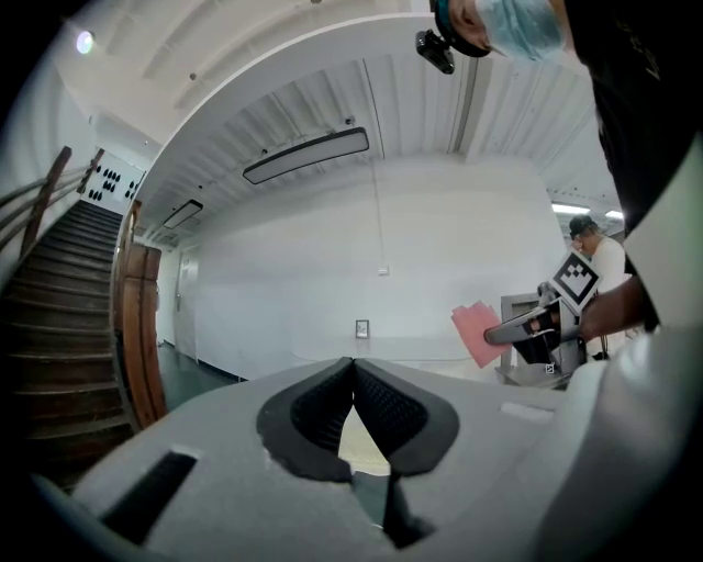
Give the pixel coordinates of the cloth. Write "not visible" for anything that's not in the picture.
<477, 334>
